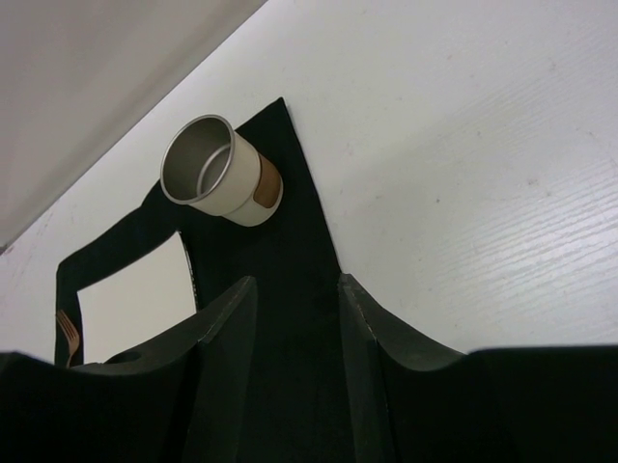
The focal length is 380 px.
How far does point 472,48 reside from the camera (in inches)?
11.36

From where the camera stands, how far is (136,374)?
5.5 centimetres

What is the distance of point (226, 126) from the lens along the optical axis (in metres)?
0.30

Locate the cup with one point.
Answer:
[214, 177]

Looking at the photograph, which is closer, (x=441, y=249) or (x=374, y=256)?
(x=441, y=249)

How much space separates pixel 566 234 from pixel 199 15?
45.0 cm

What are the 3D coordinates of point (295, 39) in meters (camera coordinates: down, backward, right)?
(-0.206, -0.400, -0.016)

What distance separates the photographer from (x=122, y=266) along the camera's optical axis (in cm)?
45.8

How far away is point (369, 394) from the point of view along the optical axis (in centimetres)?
7.1

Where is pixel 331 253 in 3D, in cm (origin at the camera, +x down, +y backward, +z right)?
(1.5, -31.1, 1.7)

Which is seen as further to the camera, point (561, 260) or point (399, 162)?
point (399, 162)

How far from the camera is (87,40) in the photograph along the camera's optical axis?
0.44 metres

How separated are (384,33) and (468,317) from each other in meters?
0.25

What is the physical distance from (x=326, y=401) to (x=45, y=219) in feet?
2.05

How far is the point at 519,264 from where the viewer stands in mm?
237

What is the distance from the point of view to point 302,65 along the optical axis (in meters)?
0.39

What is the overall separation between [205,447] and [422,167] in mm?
255

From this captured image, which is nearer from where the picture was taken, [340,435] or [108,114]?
[340,435]
